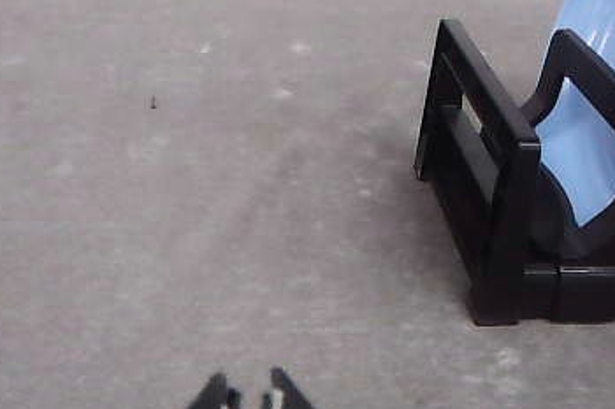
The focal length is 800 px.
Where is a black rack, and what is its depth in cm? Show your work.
Position in the image: (536, 264)
Edge pixels: (601, 58), (601, 320)
Size in pixels = 320 - 58 = 262 px
True size: about 10.5 cm
Depth = focal length * true size / size in pixels = 800 * 10.5 / 262 = 32.1 cm
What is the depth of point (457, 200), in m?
0.351
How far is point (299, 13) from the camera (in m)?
0.598
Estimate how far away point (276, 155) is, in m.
0.418
